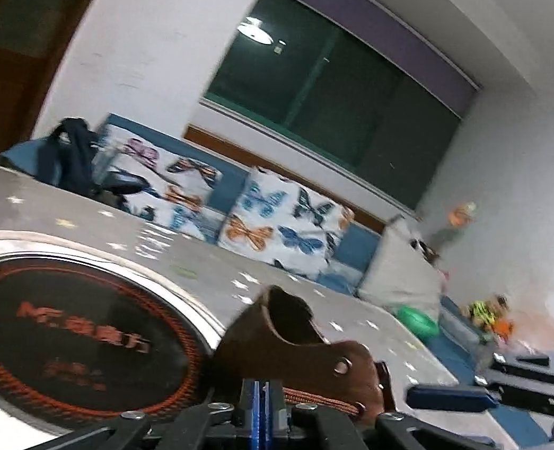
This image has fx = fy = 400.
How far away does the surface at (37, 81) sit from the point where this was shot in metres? 1.89 metres.
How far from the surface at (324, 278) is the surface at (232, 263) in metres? 1.59 metres.
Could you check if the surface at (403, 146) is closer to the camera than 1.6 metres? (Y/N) N.
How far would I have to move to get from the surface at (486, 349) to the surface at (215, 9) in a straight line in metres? 2.39 metres.
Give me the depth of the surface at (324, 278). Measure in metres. 2.17 metres.
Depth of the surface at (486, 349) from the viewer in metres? 1.92 metres.
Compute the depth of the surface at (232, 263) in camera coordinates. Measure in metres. 0.63 metres.
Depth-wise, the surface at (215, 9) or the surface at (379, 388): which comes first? The surface at (379, 388).
